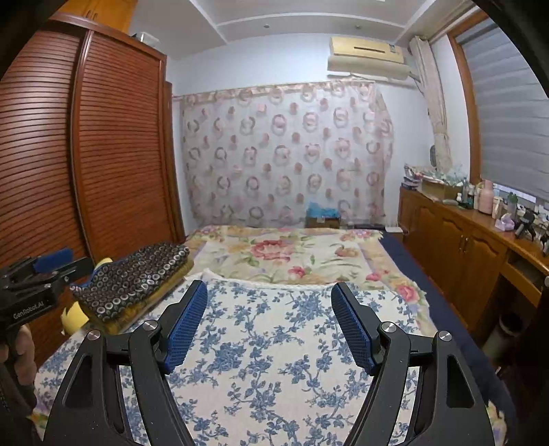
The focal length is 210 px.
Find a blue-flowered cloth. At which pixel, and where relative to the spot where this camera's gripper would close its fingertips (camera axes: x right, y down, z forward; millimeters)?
(274,360), offset (8, 169, 152)

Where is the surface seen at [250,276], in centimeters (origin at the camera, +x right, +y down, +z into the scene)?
(-8.7, 23.7, 101.4)

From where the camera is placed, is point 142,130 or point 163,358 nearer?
point 163,358

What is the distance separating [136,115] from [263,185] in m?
1.45

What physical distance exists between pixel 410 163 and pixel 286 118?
4.661 feet

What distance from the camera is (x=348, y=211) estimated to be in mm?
2087

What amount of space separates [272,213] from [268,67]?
1.60m

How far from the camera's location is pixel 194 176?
7.302ft

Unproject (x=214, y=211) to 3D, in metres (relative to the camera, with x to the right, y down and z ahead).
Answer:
(-0.607, -0.180, 2.331)

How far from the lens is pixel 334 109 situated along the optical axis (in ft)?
5.90

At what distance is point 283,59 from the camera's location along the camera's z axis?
168.4cm

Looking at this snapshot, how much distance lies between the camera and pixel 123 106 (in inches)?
31.52

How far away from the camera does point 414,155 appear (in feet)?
5.93

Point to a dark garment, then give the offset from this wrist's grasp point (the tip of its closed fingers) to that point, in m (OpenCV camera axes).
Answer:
(134, 274), offset (-0.303, 0.070, 0.270)

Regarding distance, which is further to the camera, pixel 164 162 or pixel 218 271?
pixel 164 162

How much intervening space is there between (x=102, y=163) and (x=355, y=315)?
1119 millimetres

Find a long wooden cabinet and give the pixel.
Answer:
[460, 240]

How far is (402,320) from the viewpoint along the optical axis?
0.32 m

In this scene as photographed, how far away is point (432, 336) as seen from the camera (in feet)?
1.62

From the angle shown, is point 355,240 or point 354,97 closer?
point 355,240
